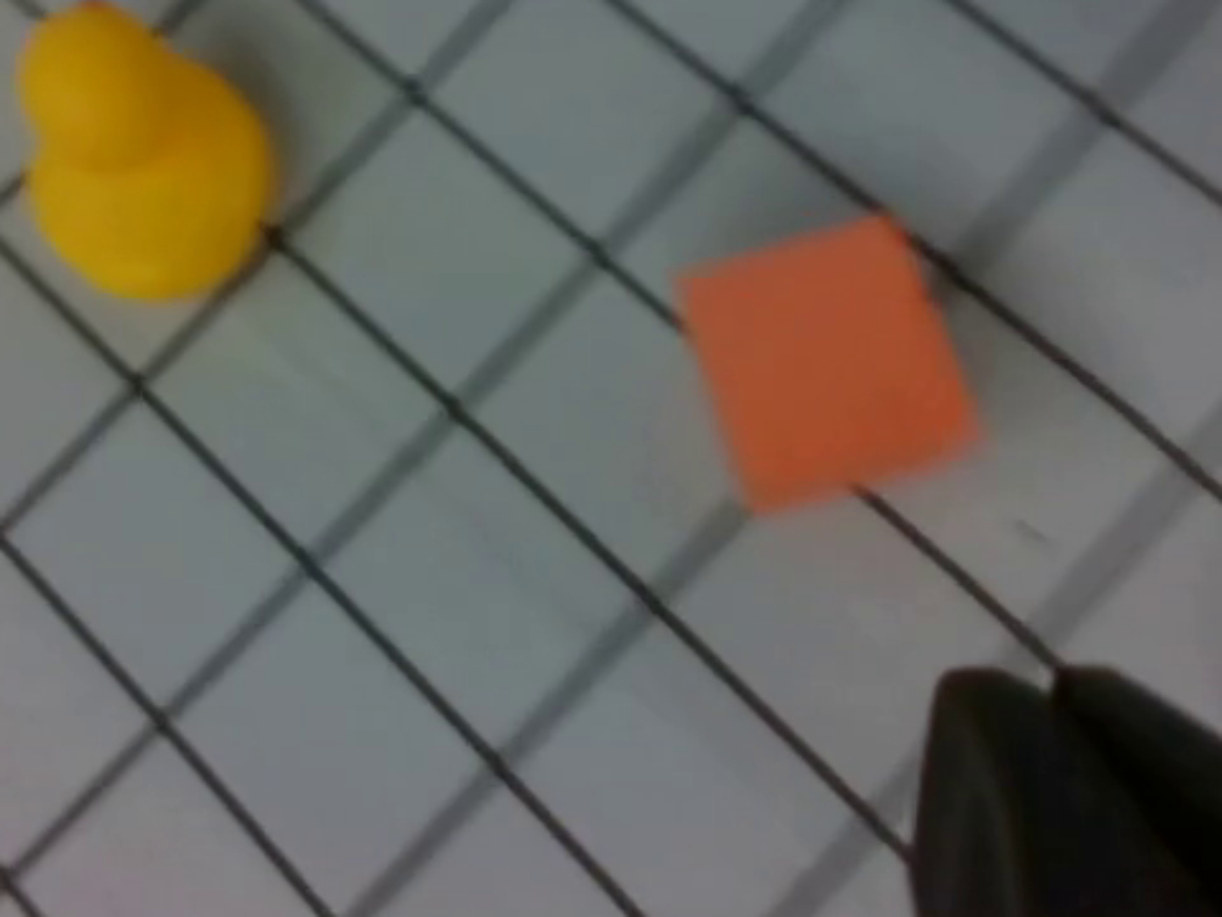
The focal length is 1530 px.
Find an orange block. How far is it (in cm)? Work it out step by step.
Position in the image: (821, 337)
Opposite edges: (788, 242), (867, 481)
Apparent size = sqrt((867 - 788)**2 + (481 - 242)**2) = 252 px
Real size ~ 4.3 cm
Distance from the camera = focal length * real size / apparent size = 1530 * 4.3 / 252 = 26.1 cm
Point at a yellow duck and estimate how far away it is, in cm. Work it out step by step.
Position in the image: (154, 166)
Opposite edges: (18, 85), (254, 245)
Apparent size = sqrt((254 - 18)**2 + (245 - 85)**2) = 285 px
Real size ~ 5.4 cm
Distance from the camera = focal length * real size / apparent size = 1530 * 5.4 / 285 = 29.0 cm
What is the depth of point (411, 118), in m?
0.32
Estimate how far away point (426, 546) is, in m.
0.30
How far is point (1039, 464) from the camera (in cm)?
27.9
